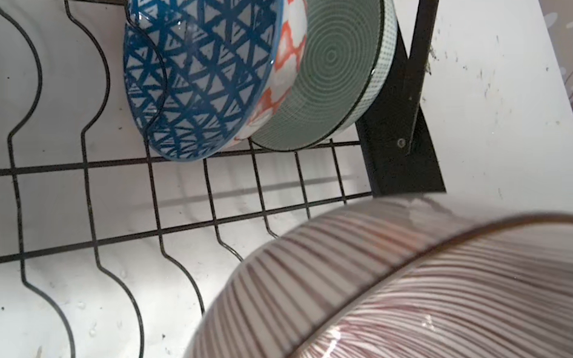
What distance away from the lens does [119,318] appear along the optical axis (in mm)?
199

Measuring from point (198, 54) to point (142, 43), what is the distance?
0.115 ft

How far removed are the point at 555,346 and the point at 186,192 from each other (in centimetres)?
17.6

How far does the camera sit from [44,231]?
0.603 ft

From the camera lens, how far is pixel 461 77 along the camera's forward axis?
1.632ft

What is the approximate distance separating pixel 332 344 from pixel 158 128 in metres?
0.140

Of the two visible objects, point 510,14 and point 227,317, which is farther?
point 510,14

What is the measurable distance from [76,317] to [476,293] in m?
0.168

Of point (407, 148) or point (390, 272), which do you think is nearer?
point (390, 272)

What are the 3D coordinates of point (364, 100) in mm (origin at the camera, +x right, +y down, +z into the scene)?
(34, -36, 218)

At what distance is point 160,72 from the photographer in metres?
0.236

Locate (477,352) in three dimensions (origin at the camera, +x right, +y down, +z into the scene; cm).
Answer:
(5.2, 4.7, 13.7)

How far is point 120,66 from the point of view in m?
0.234

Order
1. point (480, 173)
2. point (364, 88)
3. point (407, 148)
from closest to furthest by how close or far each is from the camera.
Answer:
1. point (364, 88)
2. point (407, 148)
3. point (480, 173)

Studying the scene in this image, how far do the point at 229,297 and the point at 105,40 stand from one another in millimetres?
202

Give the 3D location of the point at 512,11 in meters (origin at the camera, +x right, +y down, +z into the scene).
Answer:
(0.268, -0.197, 0.614)

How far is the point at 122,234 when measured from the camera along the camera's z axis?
0.690 ft

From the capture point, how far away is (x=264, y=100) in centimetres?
17.2

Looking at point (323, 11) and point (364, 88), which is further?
point (323, 11)

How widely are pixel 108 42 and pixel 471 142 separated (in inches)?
14.86

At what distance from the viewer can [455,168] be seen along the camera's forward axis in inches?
17.67

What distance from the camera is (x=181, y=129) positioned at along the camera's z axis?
222mm

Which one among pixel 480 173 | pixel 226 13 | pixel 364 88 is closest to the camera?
pixel 364 88
